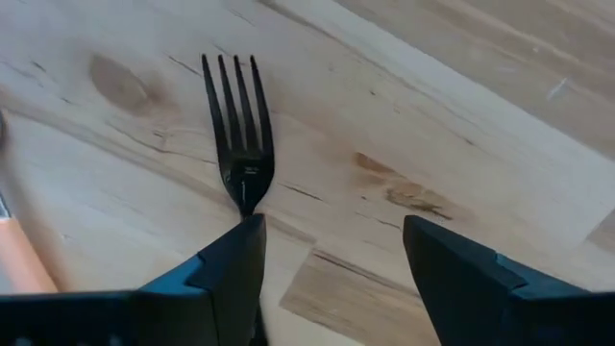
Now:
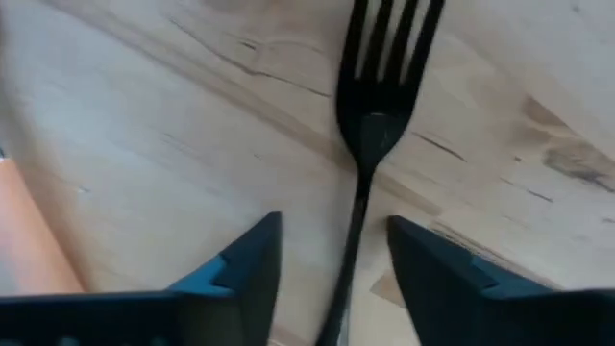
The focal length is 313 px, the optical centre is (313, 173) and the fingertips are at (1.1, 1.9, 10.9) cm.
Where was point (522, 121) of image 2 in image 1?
[357, 170]
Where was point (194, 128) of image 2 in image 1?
[132, 190]
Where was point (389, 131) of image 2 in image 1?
[260, 181]
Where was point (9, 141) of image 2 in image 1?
[13, 206]
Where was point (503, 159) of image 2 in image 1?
[352, 198]
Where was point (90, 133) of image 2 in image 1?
[65, 196]
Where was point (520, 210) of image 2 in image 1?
[375, 235]
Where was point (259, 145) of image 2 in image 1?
[176, 199]
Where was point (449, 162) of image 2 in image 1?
[312, 203]
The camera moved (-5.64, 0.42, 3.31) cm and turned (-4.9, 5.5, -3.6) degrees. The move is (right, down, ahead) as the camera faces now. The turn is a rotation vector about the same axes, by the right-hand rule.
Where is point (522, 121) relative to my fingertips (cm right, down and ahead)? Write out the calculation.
Same point in image 1: (357, 170)
Lens distortion: small
Corrected for the turn = (357, 170) rotated by (4.9, -5.5, 3.6) degrees = (328, 145)
Parallax in x = 328 - 522 = -194 px
Pixels from centre = 328 - 313 = 15 px
Depth = (focal length · move right - pixels from centre · move ahead) / parallax = (313 · (-5.64) - 15 · 3.31) / (-194) = (-1765.32 - 49.65) / (-194) = -1814.97 / (-194) = 9.4 cm
Right of the camera = (x - centre x) · depth / focal length = (522 - 313) · 9.4 / 313 = 6.3 cm
Down from the camera = (y - centre y) · depth / focal length = (121 - 173) · 9.4 / 313 = -1.6 cm
Offset = (right, down, depth) - fingertips = (6.3, -1.6, 9.4) - (1.1, 1.9, 10.9) = (5.2, -3.5, -1.5) cm
Between the fingers? no
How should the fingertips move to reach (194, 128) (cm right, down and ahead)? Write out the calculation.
Same point in image 1: (132, 190)
Lens distortion: small
Corrected for the turn = (132, 190) rotated by (4.9, -5.5, 3.6) degrees = (89, 150)
Parallax in x = 89 - 194 = -105 px
Pixels from centre = 89 - 313 = -224 px
Depth = (focal length · move right - pixels from centre · move ahead) / parallax = (313 · (-5.64) - (-224) · 3.31) / (-105) = (-1765.32 - (-741.44)) / (-105) = -1023.88 / (-105) = 9.8 cm
Right of the camera = (x - centre x) · depth / focal length = (194 - 313) · 9.8 / 313 = -3.7 cm
Down from the camera = (y - centre y) · depth / focal length = (128 - 173) · 9.8 / 313 = -1.4 cm
Offset = (right, down, depth) - fingertips = (-3.7, -1.4, 9.8) - (1.1, 1.9, 10.9) = (-4.8, -3.3, -1.1) cm
Between the fingers? no
